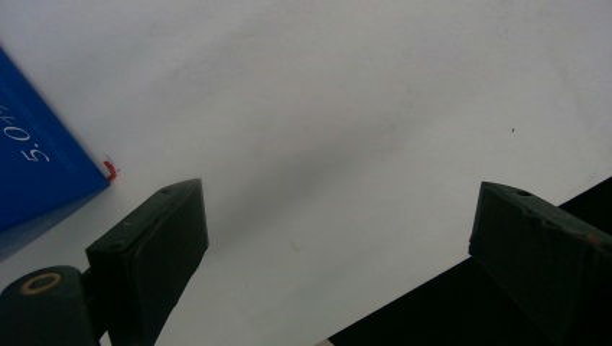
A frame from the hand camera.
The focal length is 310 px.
| straight-line distance point [504, 15] to the box at [36, 166] (millimeters) | 219 |
| viewer distance to point [373, 274] (millimeters) | 179 |
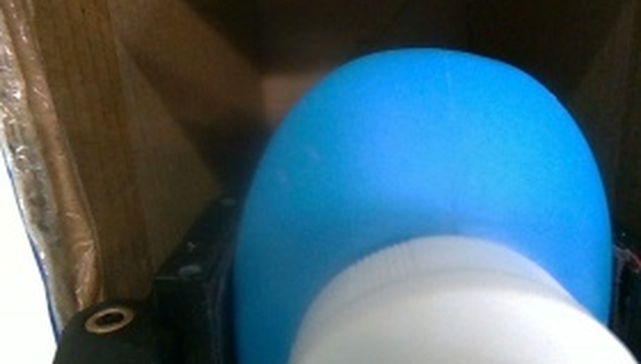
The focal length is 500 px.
| straight-line distance the cardboard box at [90, 122] to the blue bottle at [422, 202] (millimeters) | 52 |
| viewer distance to the blue bottle at [422, 202] (millimeters) | 68 |
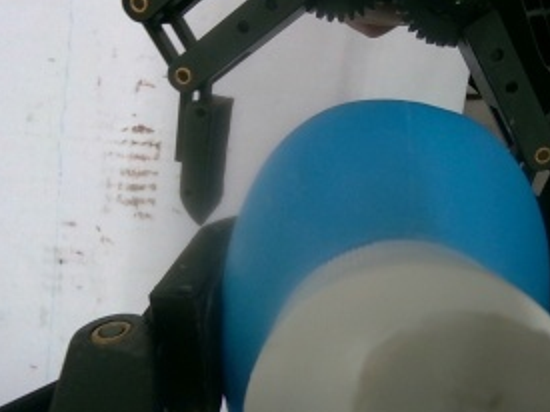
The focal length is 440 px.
| straight-line distance point [325, 107] to the white cap at [417, 369] (millimeters) | 299 |
| viewer distance to point [367, 193] (millimeters) | 70 |
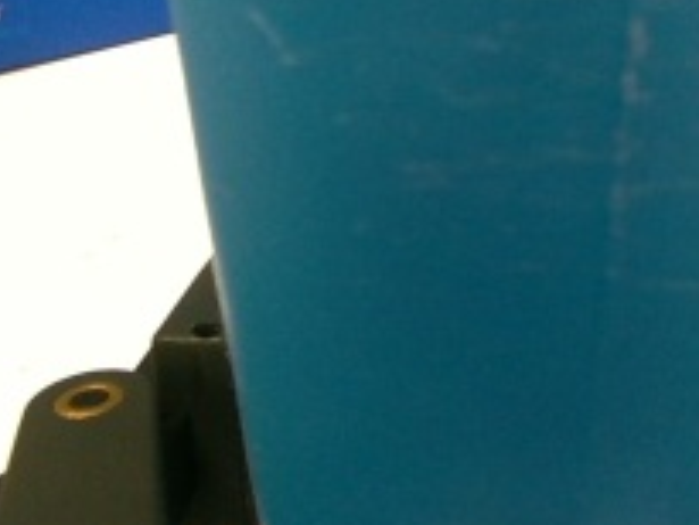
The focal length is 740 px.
| straight-line distance point [97, 93] to point [117, 172] (millimeters) | 88 |
| viewer distance to point [117, 172] (millimeters) | 294 |
